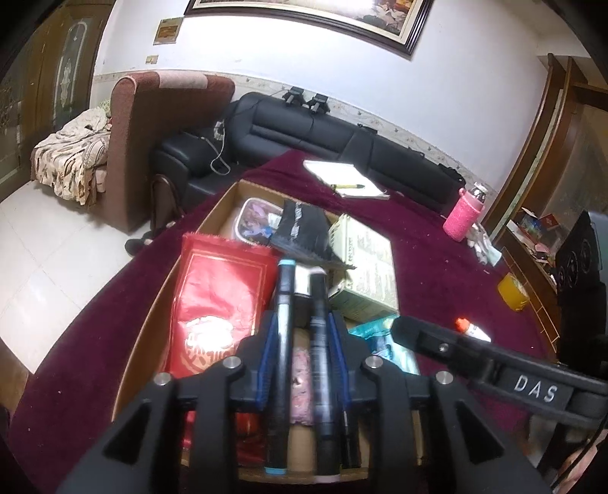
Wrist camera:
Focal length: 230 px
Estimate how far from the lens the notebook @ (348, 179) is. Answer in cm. Roughly 59.8 centimeters from the viewpoint.
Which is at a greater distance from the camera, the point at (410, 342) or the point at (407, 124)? The point at (407, 124) is further away.
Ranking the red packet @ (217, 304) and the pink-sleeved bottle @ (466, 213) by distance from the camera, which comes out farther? The pink-sleeved bottle lies farther out.
